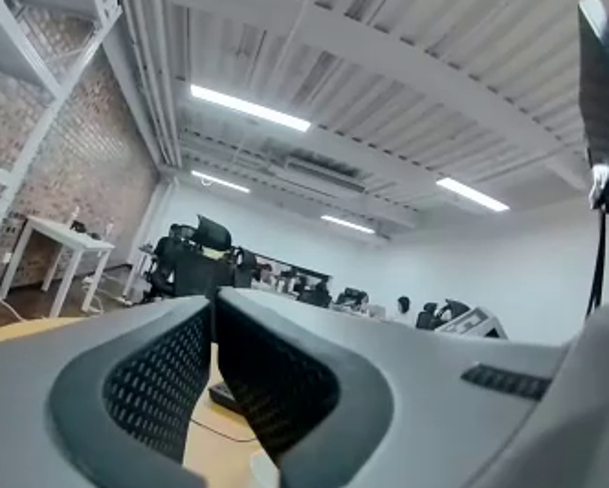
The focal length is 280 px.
<question>Which is closest to the camera between pixel column 52, row 173 and pixel column 167, row 39?</question>
<answer>Pretty sure it's pixel column 52, row 173.</answer>
<question>Length of the straight line joining pixel column 10, row 296 and pixel column 50, row 261, in metres?</question>
<answer>Close to 0.60 metres.</answer>
<question>Give the depth of pixel column 85, row 85 relative to the camera. Give it in metres.</question>
<answer>That's 1.42 metres.</answer>
<question>Please identify which of pixel column 10, row 296 and pixel column 188, row 136 is nearest the camera.</question>
<answer>pixel column 10, row 296</answer>
